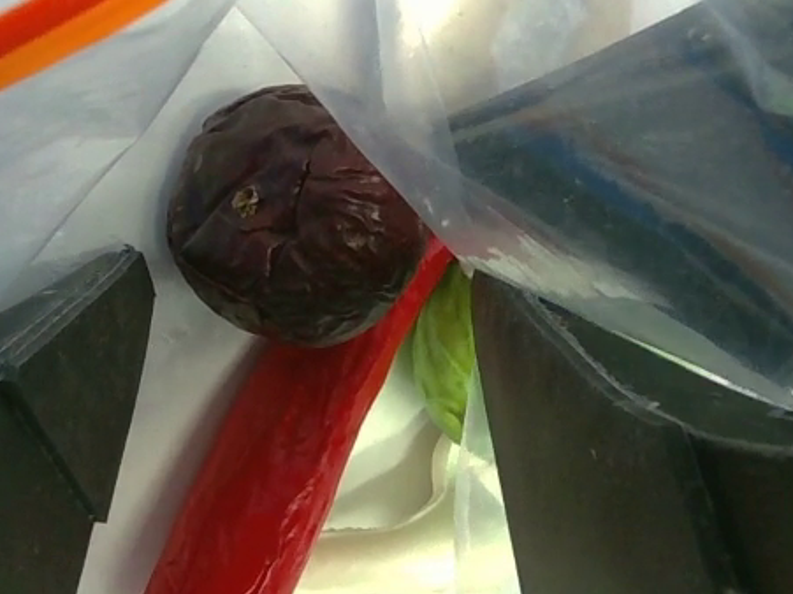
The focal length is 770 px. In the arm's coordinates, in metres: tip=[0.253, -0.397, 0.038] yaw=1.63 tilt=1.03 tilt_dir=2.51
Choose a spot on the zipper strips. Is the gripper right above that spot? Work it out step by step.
Zipper strips: at (16, 44)
Where the gripper would land: (306, 269)
Gap right in the image ≈ -0.043 m
Gap up in the image ≈ 0.043 m
Image right, in the arm's axes = (cos(yaw), sin(yaw)) = (cos(1.63), sin(1.63)) = (-0.059, 0.998)
Image up, in the arm's axes = (-sin(yaw), cos(yaw)) = (-0.998, -0.059)
Move = gap right × image right + gap up × image up = -0.043 × (-0.059, 0.998) + 0.043 × (-0.998, -0.059) = (-0.040, -0.045) m
Goal = tip + move = (0.253, -0.397) + (-0.040, -0.045) = (0.213, -0.442) m
Length of the move = √((-0.040)² + (-0.045)²) = 0.060 m
Lined up (within 0.02 m)? 0.060 ≥ 0.02, so no
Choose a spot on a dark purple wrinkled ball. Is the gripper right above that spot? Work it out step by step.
Dark purple wrinkled ball: at (292, 238)
Where the gripper would land: (306, 269)
Gap right in the image ≈ -0.006 m
Gap up in the image ≈ 0.007 m
Image right, in the arm's axes = (cos(yaw), sin(yaw)) = (cos(1.63), sin(1.63)) = (-0.059, 0.998)
Image up, in the arm's axes = (-sin(yaw), cos(yaw)) = (-0.998, -0.059)
Move = gap right × image right + gap up × image up = -0.006 × (-0.059, 0.998) + 0.007 × (-0.998, -0.059) = (-0.007, -0.006) m
Goal = tip + move = (0.253, -0.397) + (-0.007, -0.006) = (0.246, -0.403) m
Length of the move = √((-0.007)² + (-0.006)²) = 0.009 m
Lined up (within 0.02 m)? 0.009 < 0.02, so yes
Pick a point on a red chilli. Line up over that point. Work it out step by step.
Red chilli: at (278, 456)
Where the gripper would land: (306, 269)
Gap right in the image ≈ 0.004 m
Gap up in the image ≈ -0.047 m
Image right, in the arm's axes = (cos(yaw), sin(yaw)) = (cos(1.63), sin(1.63)) = (-0.059, 0.998)
Image up, in the arm's axes = (-sin(yaw), cos(yaw)) = (-0.998, -0.059)
Move = gap right × image right + gap up × image up = 0.004 × (-0.059, 0.998) + (-0.047) × (-0.998, -0.059) = (0.047, 0.007) m
Goal = tip + move = (0.253, -0.397) + (0.047, 0.007) = (0.300, -0.390) m
Length of the move = √(0.047² + 0.007²) = 0.048 m
Lined up already (within 0.02 m)? 0.048 ≥ 0.02, so no
